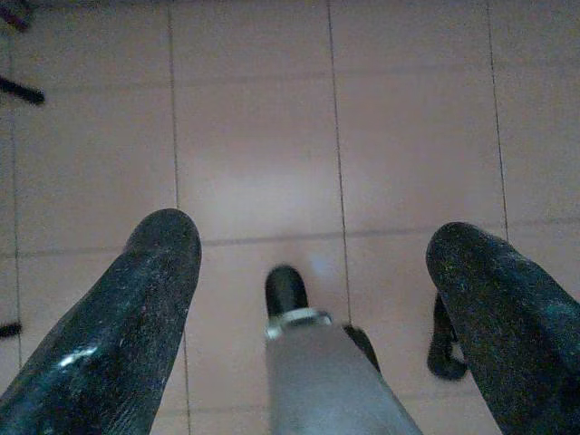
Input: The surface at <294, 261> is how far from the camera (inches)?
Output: The distance from the camera to the surface at <294, 261> is 25.8in.
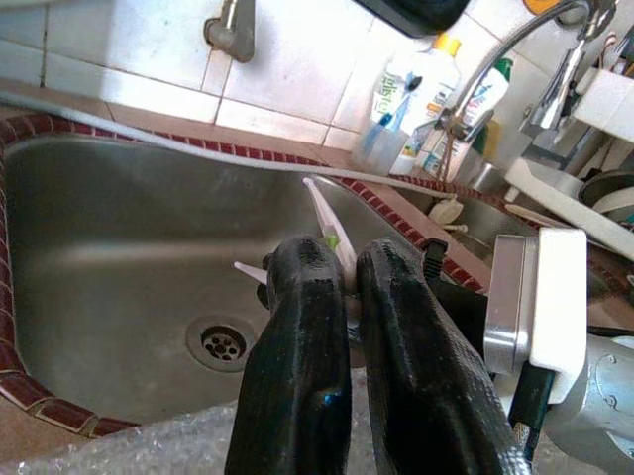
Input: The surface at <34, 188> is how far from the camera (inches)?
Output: The distance from the camera to the surface at <34, 188> is 13.5in.
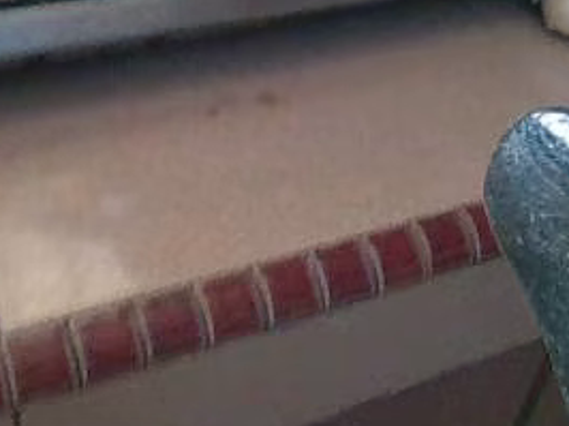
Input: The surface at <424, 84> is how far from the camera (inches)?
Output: The distance from the camera to the surface at <424, 84> is 13.8in.
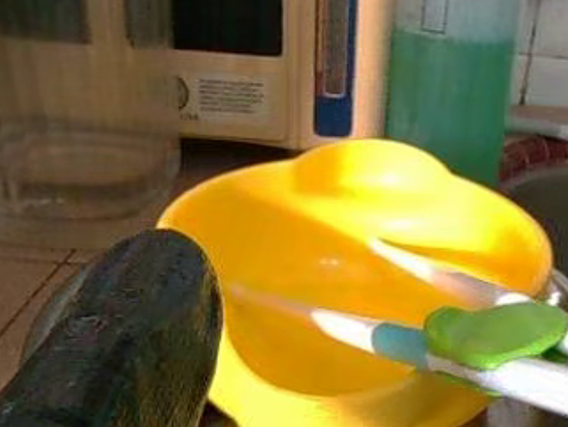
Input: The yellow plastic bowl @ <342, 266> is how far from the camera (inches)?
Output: The distance from the camera to the yellow plastic bowl @ <342, 266> is 9.7in.
